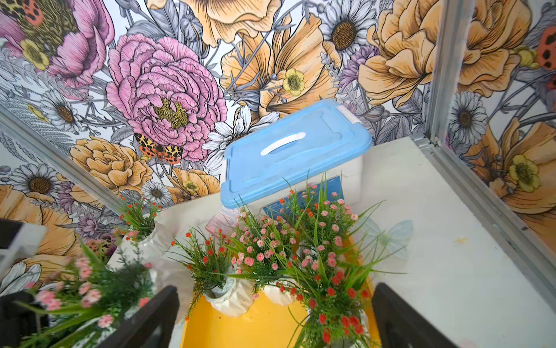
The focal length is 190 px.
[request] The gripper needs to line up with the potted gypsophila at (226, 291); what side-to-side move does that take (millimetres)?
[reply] 99 millimetres to the left
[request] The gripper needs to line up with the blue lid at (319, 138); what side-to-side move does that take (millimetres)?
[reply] 94 millimetres to the right
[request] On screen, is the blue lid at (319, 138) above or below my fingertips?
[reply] above
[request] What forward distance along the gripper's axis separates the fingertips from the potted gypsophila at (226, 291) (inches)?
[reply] 8.2 inches
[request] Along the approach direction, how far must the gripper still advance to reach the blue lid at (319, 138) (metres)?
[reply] 0.339 metres
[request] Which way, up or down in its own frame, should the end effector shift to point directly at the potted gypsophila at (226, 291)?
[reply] down
